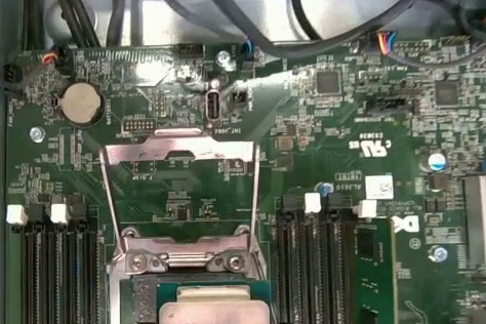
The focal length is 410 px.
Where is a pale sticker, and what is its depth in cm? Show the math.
Pixel: (379, 186)
Edges: (365, 187), (393, 187)
Size in the image = 393 - 365 = 28 px
Real size ≈ 1.3 cm
Depth = focal length * real size / size in the image = 410 * 1.3 / 28 = 19.0 cm
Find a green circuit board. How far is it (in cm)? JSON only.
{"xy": [345, 120], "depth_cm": 20.0}
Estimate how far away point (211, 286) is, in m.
0.17
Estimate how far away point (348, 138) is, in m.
0.20
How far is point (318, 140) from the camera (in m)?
0.20
